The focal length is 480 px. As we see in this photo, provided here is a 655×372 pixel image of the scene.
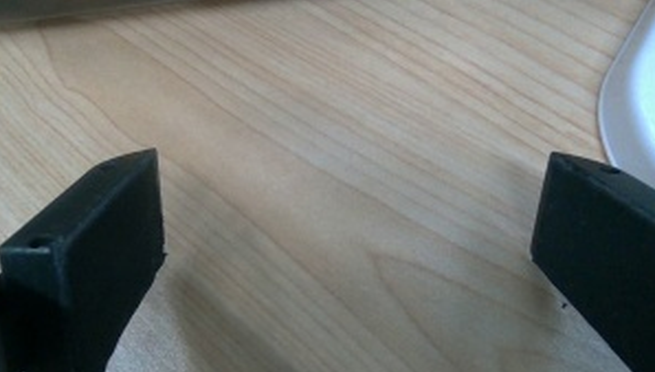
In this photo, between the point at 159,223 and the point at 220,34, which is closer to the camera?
the point at 159,223

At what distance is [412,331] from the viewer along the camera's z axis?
0.100m

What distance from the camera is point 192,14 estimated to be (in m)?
0.142

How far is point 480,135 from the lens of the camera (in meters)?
0.121

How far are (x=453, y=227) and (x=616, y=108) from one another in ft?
0.161

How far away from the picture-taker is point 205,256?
10.8 centimetres

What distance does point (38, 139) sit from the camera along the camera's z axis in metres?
0.123

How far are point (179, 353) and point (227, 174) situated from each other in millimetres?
42

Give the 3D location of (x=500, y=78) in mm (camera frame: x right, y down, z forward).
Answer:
(46, -29, 129)

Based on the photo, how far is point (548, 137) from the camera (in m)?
0.121

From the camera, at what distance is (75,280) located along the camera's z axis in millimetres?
63

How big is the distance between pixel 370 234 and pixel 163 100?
2.63 inches

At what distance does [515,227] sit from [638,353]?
0.042 metres

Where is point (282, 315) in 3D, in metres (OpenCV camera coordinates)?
(-0.010, 0.027, 0.102)

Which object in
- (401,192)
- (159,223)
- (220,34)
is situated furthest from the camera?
(220,34)

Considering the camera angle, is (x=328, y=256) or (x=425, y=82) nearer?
(x=328, y=256)

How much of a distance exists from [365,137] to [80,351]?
0.079 m

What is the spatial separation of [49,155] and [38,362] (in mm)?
73

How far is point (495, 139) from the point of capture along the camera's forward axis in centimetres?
12.1

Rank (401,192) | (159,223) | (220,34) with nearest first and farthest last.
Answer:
1. (159,223)
2. (401,192)
3. (220,34)

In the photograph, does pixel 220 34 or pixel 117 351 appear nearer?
pixel 117 351

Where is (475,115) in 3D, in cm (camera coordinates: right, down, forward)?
(3.8, -1.8, 12.4)

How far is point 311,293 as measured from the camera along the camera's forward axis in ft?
0.341
